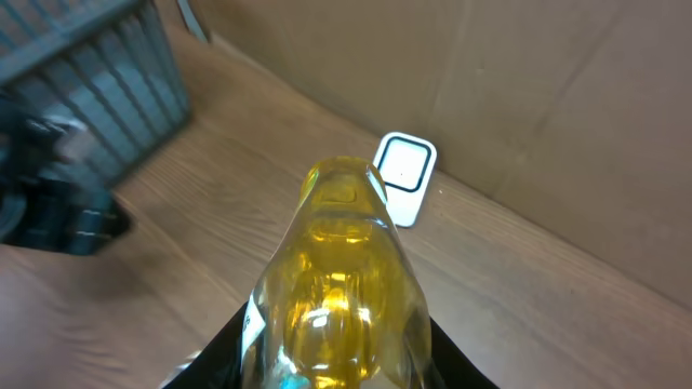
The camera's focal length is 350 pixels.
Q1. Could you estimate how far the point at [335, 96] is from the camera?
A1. 684mm.

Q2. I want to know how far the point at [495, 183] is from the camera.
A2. 563mm.

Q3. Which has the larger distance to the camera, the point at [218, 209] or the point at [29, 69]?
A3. The point at [218, 209].

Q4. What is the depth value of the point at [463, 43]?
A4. 430mm.

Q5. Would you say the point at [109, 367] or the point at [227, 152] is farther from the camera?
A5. The point at [227, 152].

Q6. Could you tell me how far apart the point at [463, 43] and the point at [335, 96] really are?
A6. 301mm.

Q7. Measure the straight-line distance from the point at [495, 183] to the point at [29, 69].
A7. 632mm.

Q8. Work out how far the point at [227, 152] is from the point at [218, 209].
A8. 118mm.

